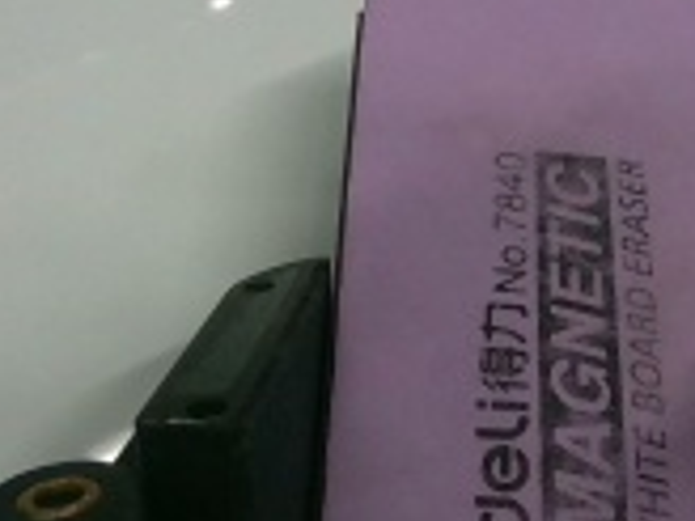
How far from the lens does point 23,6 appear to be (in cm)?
15.7

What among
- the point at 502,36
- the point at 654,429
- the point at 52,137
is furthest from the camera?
the point at 52,137

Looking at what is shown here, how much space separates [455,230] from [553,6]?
32 millimetres

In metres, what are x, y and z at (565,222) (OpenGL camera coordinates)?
(0.022, 0.004, -0.091)

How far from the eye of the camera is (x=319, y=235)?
0.136 metres

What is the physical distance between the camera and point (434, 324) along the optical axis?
0.283ft

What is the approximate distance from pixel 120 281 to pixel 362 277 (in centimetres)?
5.5

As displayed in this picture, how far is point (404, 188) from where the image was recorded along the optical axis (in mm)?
93

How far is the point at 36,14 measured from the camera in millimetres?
156

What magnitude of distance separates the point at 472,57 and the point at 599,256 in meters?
0.027

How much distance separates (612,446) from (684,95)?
0.042m

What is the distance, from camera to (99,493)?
0.221 feet

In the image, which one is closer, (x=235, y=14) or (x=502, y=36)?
(x=502, y=36)

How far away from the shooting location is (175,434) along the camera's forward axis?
0.225ft

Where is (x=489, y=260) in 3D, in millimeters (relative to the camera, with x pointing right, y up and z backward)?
(14, 0, -89)

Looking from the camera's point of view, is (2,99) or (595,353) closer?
(595,353)

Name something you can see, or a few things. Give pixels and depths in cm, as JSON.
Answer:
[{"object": "eraser", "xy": [553, 112], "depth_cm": 9.8}]

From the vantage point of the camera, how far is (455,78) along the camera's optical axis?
0.327 feet
